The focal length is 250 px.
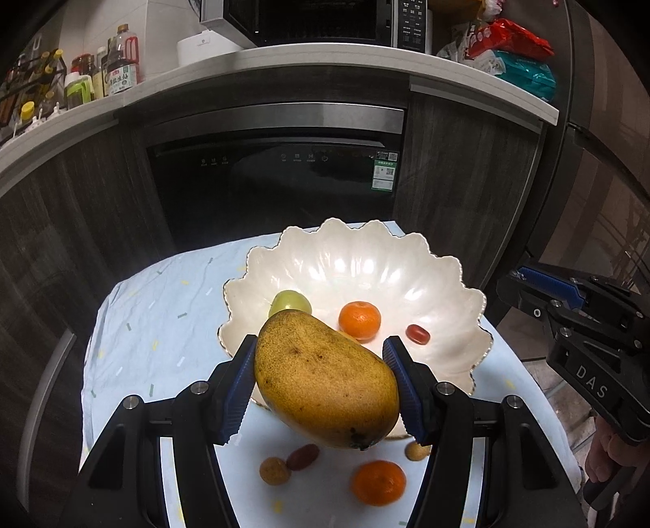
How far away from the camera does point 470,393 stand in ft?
0.523

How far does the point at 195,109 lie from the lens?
0.385 metres

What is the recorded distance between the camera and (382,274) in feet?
1.112

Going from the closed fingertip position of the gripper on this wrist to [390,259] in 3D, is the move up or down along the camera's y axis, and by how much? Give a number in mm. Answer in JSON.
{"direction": "up", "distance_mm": 57}

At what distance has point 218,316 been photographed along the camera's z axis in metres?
0.303

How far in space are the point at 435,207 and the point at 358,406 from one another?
511 mm

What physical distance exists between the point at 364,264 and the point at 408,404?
0.910 feet

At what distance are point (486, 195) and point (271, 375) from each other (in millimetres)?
562

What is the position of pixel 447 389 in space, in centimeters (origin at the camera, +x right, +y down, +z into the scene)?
(4.2, 3.8, 7.0)

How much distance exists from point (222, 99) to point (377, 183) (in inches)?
14.25

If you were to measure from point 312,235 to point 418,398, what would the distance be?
28.9 cm

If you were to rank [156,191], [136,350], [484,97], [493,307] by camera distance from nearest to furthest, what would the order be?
[136,350] < [484,97] < [156,191] < [493,307]

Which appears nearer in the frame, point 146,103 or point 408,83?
point 408,83

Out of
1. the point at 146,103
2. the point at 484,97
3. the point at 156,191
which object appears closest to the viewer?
the point at 484,97

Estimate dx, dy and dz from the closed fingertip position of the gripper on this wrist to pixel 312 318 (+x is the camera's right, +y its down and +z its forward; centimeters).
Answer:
(-0.4, -1.5, -1.4)

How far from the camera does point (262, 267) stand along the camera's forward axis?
298mm

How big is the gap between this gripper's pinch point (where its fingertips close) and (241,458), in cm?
16.4

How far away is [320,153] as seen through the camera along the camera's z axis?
44.5cm

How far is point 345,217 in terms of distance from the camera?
1.774 ft

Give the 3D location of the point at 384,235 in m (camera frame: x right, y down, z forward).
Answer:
(0.087, -0.056, 0.339)

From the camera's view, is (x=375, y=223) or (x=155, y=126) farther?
(x=155, y=126)

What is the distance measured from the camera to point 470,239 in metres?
0.527

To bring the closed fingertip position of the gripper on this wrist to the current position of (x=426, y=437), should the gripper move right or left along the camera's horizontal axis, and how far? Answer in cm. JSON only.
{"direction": "right", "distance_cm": 3.2}

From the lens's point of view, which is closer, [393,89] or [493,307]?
[393,89]

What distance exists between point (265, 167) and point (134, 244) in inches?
15.89

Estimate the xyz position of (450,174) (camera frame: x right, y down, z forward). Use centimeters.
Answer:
(26.3, -20.7, 43.4)

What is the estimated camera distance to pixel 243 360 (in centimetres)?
9.3
